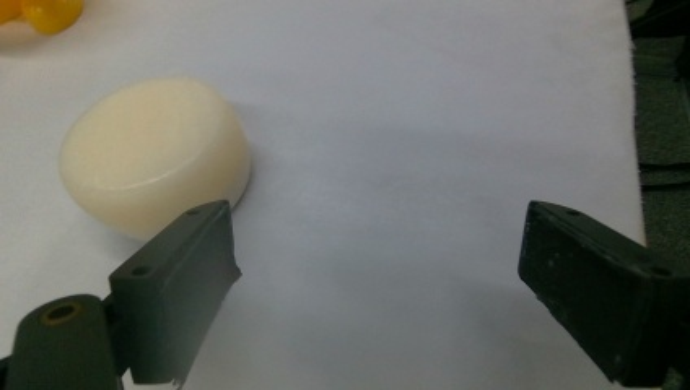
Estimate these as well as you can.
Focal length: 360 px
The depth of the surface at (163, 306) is 0.063 meters.
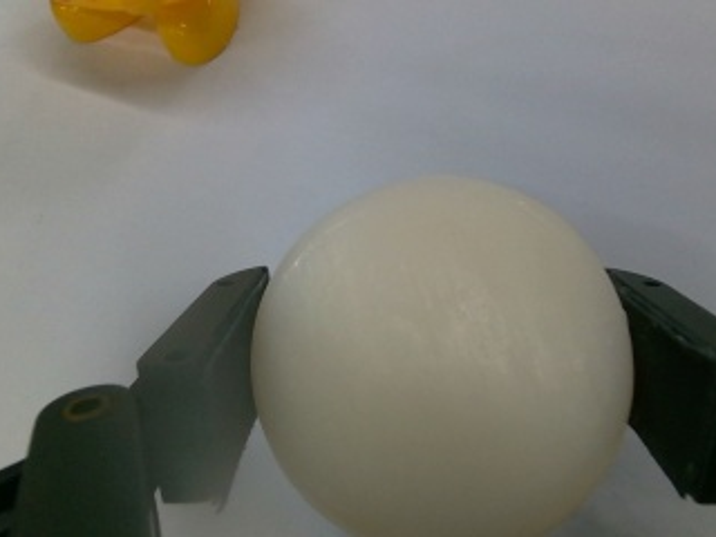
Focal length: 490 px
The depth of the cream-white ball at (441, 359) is 0.070 meters.
